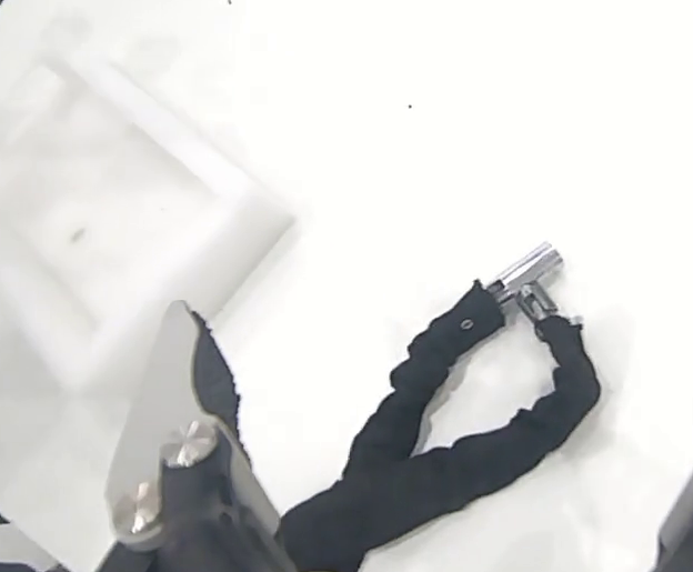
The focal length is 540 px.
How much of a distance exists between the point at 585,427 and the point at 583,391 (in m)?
0.024

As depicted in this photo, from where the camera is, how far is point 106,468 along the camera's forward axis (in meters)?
0.377

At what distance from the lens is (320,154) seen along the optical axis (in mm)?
378

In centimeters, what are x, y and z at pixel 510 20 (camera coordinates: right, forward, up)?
(11.1, 34.9, 18.4)

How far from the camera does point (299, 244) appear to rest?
1.193 feet

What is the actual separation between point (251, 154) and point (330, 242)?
0.097m

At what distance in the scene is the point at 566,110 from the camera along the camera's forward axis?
31.4cm

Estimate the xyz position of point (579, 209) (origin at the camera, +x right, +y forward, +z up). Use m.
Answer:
(0.136, 0.295, 0.045)

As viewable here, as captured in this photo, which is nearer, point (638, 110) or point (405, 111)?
point (638, 110)

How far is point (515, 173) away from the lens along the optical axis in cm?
31.7

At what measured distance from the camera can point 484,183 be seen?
0.323 meters

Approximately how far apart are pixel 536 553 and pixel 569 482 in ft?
0.128

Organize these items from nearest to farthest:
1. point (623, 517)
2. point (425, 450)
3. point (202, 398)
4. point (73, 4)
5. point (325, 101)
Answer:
point (202, 398) → point (623, 517) → point (425, 450) → point (325, 101) → point (73, 4)

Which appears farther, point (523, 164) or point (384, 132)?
point (384, 132)

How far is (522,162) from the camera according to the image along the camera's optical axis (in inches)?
12.48

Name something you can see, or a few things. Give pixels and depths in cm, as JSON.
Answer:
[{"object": "tray", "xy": [104, 214], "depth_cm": 41.6}, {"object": "lock", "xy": [488, 463], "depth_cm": 26.7}, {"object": "cylinder", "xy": [531, 267], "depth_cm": 28.4}]

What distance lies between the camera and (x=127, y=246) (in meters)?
0.400

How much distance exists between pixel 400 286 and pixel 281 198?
10.9cm
